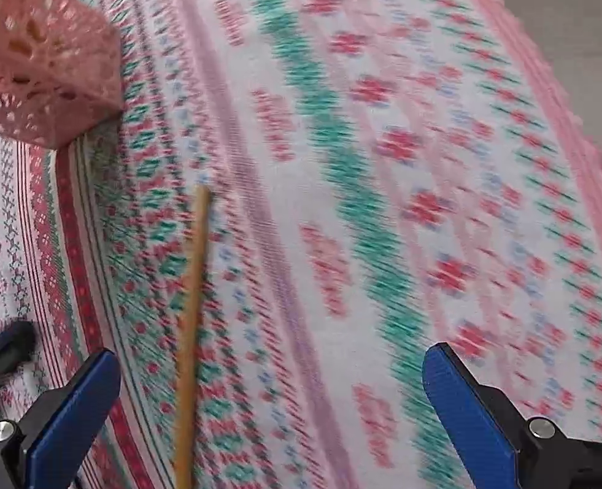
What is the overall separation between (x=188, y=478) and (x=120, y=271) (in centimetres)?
11.9

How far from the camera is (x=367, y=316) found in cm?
15.2

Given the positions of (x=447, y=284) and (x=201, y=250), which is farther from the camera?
(x=201, y=250)

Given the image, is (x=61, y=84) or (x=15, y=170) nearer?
(x=61, y=84)

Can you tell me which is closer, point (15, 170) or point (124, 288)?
point (124, 288)

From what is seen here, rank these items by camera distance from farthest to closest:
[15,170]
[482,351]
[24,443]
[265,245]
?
[15,170] → [265,245] → [482,351] → [24,443]

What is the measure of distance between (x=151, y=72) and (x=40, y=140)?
8.5 centimetres

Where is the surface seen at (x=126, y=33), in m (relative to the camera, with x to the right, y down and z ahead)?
(-0.112, -0.140, 0.202)

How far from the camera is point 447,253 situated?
5.71 inches

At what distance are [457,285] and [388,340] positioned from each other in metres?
0.036

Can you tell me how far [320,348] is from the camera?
0.513ft

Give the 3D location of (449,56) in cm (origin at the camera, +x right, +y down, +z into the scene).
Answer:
(6.9, -8.5, 14.8)

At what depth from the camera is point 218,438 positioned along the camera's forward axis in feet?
0.542

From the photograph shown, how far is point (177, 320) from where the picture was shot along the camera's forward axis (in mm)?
175

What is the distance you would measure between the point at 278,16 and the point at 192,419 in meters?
0.212

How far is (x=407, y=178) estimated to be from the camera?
0.497ft

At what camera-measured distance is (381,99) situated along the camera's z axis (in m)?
0.156

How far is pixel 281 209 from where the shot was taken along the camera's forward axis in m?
0.165

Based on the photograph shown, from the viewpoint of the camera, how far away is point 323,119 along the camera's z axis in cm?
16.3

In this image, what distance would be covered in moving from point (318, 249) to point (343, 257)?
1.1 centimetres

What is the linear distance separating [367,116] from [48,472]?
0.551 feet

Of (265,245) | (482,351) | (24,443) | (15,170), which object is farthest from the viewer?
(15,170)

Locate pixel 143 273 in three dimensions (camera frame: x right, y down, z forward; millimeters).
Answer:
(-81, 15, 182)
